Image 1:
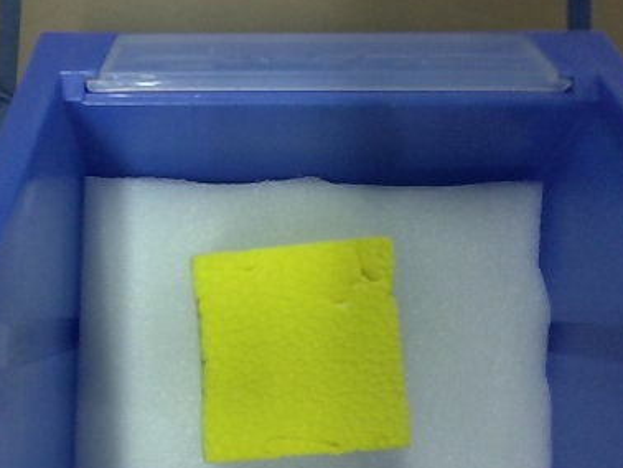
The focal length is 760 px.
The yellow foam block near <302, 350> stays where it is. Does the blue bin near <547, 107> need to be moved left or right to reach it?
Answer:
Left.
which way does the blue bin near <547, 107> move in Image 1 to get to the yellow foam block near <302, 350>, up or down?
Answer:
Down.
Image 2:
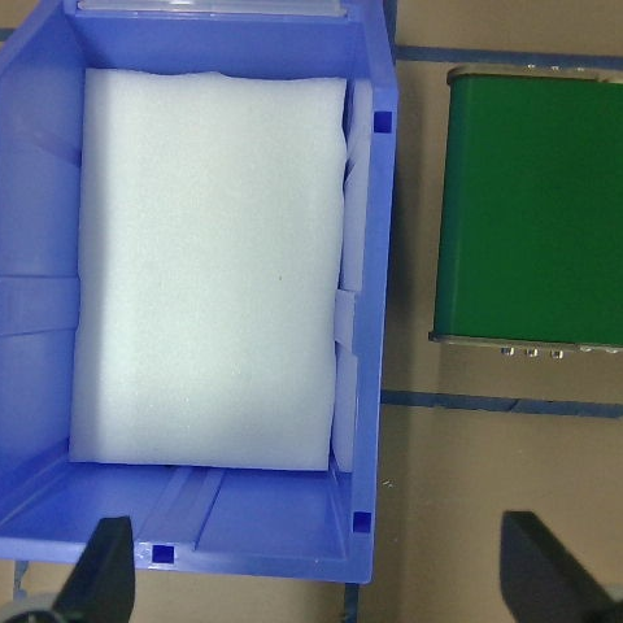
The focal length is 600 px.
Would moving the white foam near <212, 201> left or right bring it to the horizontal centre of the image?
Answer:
Right.
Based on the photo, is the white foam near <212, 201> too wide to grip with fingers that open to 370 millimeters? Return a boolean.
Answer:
False
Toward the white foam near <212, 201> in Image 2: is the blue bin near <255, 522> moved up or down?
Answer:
Up.
